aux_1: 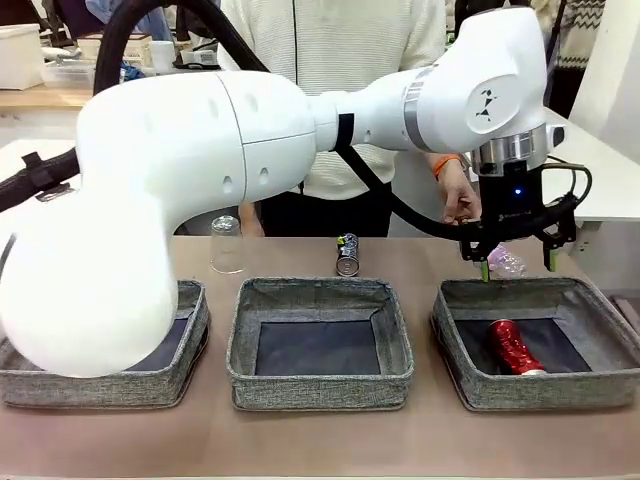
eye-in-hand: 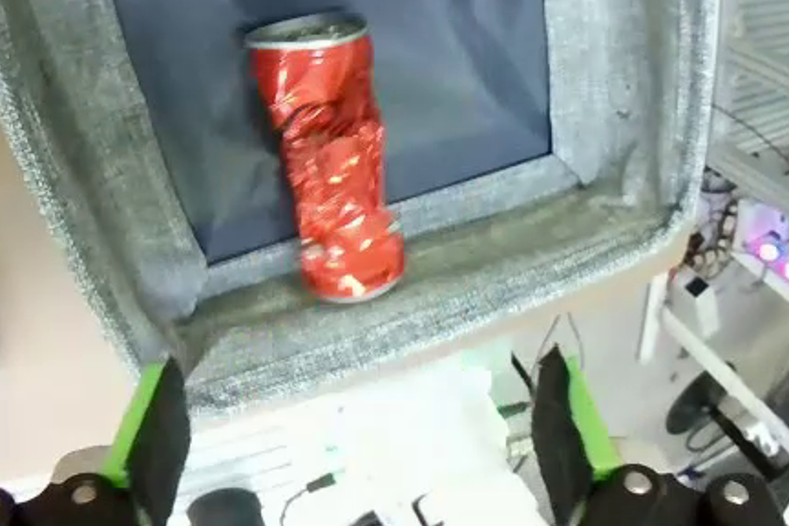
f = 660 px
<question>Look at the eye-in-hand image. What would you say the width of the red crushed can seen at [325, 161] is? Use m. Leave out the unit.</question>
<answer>0.042</answer>
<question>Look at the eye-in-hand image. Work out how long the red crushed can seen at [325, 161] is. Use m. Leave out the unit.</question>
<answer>0.128</answer>
